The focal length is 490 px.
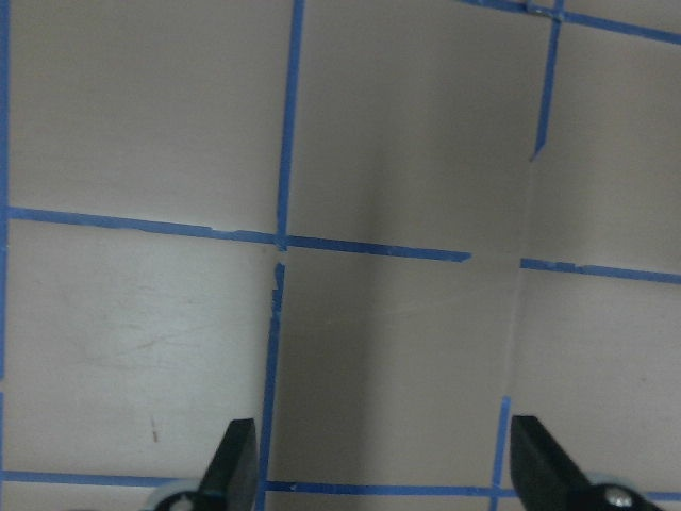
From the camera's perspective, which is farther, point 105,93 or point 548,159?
point 548,159

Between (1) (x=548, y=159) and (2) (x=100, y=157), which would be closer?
(2) (x=100, y=157)

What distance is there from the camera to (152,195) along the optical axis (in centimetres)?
45.9

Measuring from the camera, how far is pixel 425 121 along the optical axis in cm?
47.8

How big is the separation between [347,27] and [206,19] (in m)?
0.130

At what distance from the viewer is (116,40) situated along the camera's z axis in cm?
44.8

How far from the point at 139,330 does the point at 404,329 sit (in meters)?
0.254

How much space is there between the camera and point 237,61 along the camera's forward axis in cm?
45.8

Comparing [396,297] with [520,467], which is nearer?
[520,467]

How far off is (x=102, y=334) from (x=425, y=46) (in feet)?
1.349

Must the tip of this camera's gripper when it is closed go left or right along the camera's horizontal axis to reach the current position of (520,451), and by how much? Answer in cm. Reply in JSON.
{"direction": "right", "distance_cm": 3.8}

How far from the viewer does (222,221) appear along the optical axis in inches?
18.28

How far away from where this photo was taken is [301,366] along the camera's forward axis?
479 millimetres

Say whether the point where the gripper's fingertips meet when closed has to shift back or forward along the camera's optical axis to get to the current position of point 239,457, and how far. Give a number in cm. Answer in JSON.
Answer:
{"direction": "back", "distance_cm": 3.4}

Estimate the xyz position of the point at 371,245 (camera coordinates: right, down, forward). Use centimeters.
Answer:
(2.6, -0.9, 47.5)

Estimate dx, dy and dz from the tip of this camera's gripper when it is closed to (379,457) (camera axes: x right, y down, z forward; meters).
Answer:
(0.022, 0.143, 0.329)

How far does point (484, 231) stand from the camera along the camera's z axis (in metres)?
0.487

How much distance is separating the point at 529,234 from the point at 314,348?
24.1cm

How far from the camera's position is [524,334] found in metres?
0.495

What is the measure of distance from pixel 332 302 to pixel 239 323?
9.1 centimetres

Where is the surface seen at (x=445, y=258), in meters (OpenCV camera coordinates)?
(0.098, 0.003, 0.480)

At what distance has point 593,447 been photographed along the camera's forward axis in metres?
0.506

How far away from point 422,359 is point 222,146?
0.282 metres

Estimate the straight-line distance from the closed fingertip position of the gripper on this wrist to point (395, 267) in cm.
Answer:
32.7

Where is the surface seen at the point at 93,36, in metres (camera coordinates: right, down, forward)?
(-0.229, -0.198, 0.446)
